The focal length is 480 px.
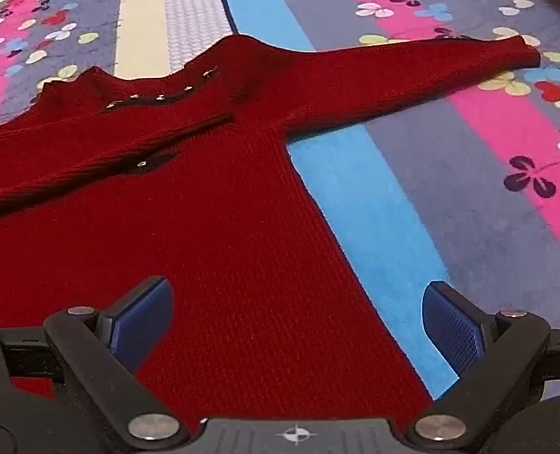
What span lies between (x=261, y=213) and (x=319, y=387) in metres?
0.185

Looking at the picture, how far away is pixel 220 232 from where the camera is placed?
468 millimetres

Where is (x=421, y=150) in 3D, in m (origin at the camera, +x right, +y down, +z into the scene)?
(0.159, -0.084, 0.528)

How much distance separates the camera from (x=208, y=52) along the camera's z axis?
0.598 metres

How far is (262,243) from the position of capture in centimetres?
45.4

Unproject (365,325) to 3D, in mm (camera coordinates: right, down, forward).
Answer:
(68, 81, 387)

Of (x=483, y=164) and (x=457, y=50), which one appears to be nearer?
(x=483, y=164)

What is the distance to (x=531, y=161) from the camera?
500 millimetres

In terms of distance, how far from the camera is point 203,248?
1.504ft

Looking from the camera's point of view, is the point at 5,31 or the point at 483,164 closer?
the point at 483,164

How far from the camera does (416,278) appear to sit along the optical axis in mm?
425

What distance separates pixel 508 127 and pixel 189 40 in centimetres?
51.0

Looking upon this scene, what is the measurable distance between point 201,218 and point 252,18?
0.455 metres

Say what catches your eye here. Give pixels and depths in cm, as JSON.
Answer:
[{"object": "outstretched sleeve", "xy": [420, 69], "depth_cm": 60.4}]

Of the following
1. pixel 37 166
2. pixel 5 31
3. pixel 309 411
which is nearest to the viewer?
pixel 309 411

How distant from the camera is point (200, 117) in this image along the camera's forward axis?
22.15 inches

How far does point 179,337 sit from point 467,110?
432mm

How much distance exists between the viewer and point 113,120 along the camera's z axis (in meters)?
0.579
